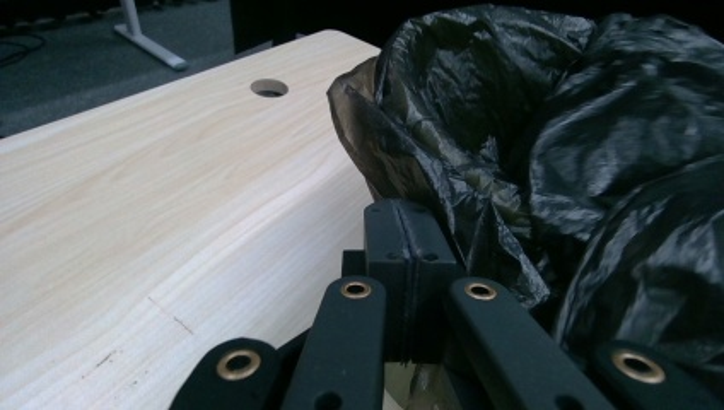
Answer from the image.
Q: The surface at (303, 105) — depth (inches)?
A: Roughly 19.1 inches from the viewpoint.
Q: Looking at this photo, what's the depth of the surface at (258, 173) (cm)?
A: I'd say 37.9 centimetres.
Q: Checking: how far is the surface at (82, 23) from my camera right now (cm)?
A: 191.8 centimetres or so.
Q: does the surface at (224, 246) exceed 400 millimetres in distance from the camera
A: no
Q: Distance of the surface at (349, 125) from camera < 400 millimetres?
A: yes
